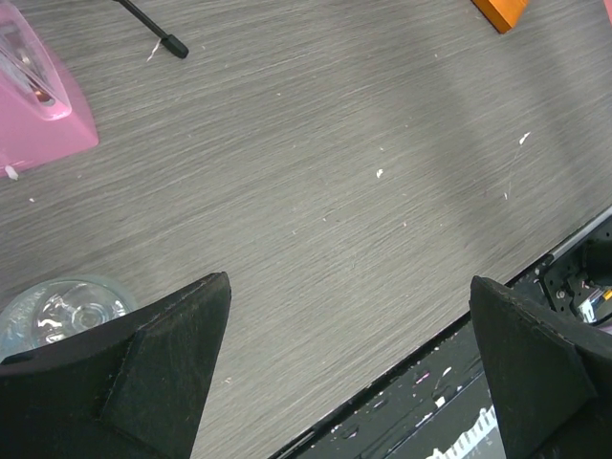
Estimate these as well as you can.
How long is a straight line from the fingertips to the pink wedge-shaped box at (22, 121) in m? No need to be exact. Approx. 0.25 metres
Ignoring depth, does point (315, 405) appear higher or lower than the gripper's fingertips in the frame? Lower
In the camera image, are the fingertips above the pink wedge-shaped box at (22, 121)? No
